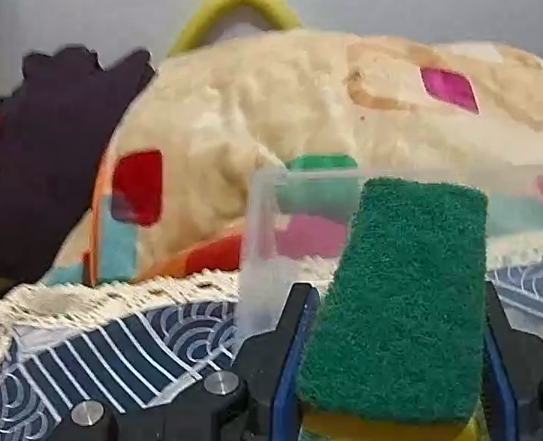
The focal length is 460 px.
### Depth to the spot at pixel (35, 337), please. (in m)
0.241 meters from the camera.

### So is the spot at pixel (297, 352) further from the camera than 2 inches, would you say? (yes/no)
Yes

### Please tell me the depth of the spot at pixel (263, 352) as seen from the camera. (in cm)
Approximately 9.2 centimeters.

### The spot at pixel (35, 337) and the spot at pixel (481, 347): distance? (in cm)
roughly 24.6 centimeters

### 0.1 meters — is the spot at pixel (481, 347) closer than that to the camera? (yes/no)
Yes

